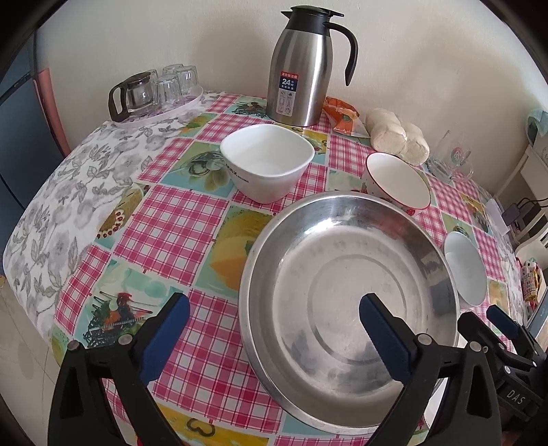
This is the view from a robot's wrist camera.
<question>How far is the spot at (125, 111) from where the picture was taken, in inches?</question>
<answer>About 14.5 in from the camera.</answer>
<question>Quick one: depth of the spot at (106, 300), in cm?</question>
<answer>17.6 cm from the camera.</answer>
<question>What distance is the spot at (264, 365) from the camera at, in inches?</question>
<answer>4.9 in, roughly.</answer>
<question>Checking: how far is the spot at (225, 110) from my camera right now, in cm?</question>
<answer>41.9 cm or so.</answer>
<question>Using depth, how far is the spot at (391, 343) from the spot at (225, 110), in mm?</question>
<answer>Approximately 511 mm.</answer>
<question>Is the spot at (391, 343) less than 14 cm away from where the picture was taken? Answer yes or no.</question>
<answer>Yes</answer>
